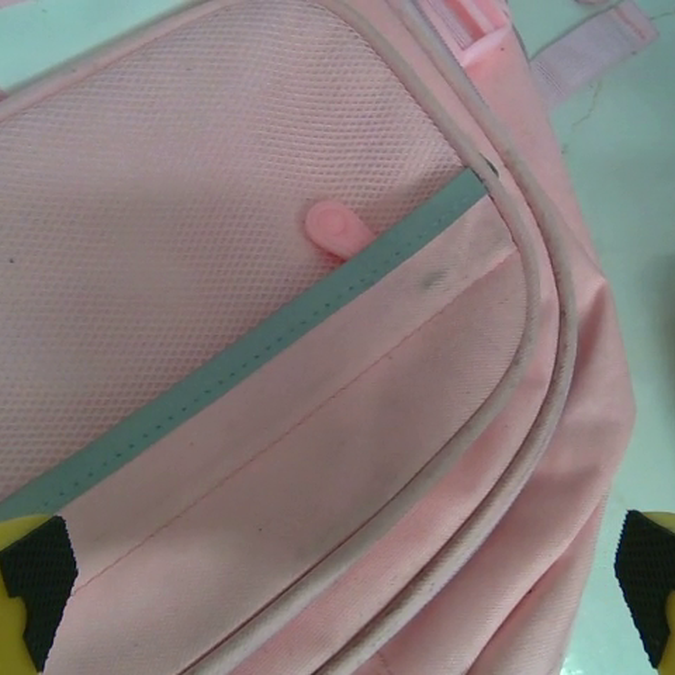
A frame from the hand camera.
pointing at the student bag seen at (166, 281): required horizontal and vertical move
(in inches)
1.9 in to the left, then 0.8 in up
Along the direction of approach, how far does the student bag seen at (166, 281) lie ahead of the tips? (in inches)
about 2.9 in
